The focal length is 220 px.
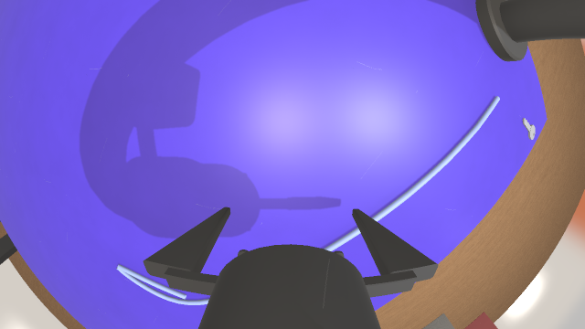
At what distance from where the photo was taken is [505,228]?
3.743ft

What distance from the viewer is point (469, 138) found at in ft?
0.516

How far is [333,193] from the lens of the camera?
0.167 meters

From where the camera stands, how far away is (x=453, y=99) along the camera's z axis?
153 mm

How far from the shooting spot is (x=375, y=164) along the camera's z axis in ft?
0.536

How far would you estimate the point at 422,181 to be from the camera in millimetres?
165

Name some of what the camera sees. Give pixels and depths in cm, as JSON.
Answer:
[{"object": "key", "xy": [529, 128], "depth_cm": 16.4}]

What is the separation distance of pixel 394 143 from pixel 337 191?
60mm

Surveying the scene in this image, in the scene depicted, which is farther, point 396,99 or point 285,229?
point 285,229

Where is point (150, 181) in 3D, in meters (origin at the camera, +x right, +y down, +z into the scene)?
(-0.118, 0.014, 0.155)

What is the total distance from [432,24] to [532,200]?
7.725 feet

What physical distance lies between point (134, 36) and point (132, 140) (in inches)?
3.43

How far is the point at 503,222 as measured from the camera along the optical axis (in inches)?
43.83

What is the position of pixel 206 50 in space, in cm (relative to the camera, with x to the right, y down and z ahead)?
(-6.2, -8.1, 13.3)

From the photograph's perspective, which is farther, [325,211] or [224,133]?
[325,211]

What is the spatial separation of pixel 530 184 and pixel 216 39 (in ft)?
7.530

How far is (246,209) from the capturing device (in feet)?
0.546

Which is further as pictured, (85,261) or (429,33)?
(85,261)
